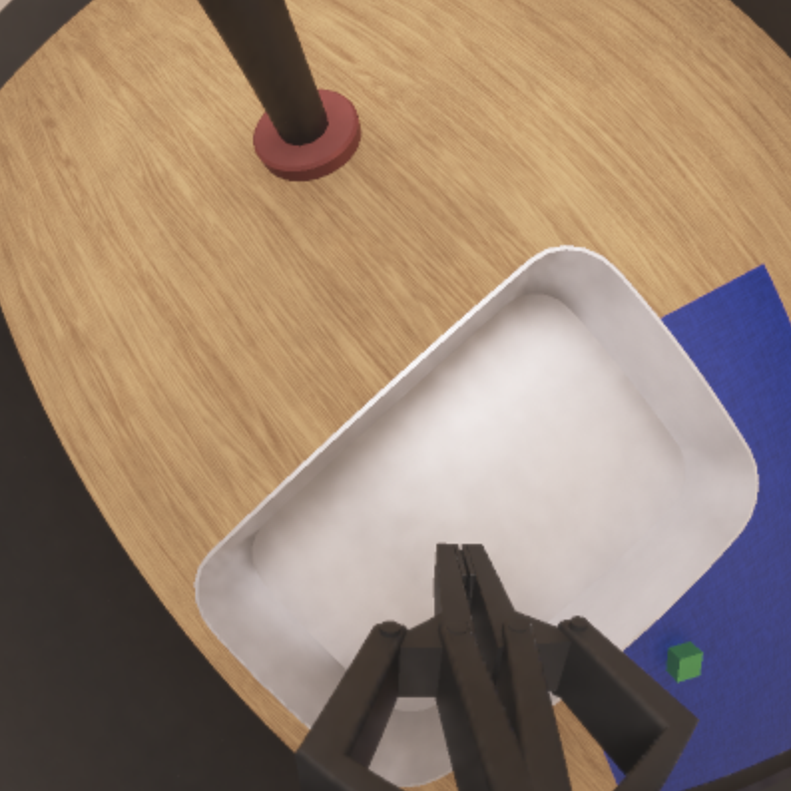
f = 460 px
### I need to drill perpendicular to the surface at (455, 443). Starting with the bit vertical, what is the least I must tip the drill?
0 deg

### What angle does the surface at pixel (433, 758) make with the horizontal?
90 deg

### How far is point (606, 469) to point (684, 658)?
18 cm

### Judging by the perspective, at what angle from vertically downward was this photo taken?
6 deg

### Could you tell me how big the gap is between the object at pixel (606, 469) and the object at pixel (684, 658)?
10 cm

